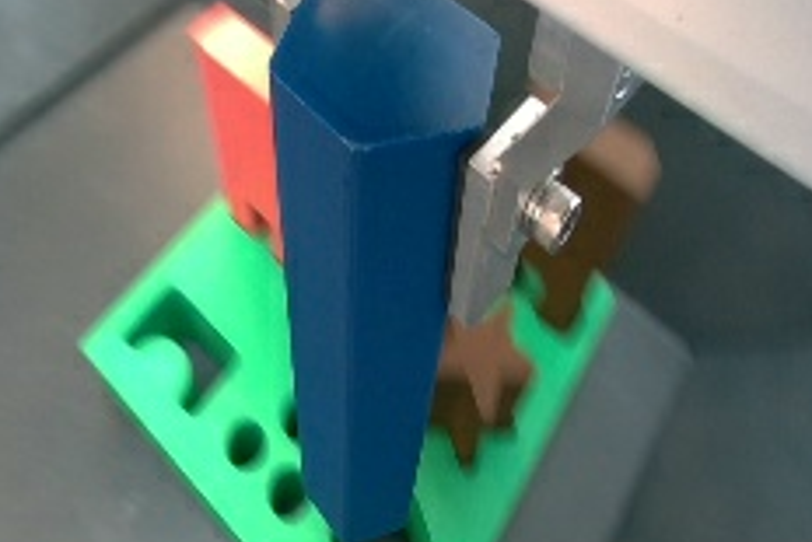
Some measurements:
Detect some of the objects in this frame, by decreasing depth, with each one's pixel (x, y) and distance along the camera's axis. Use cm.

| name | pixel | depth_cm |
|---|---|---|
| red block | [236, 57] | 26.6 |
| brown star block | [481, 379] | 25.9 |
| brown star block | [617, 173] | 24.7 |

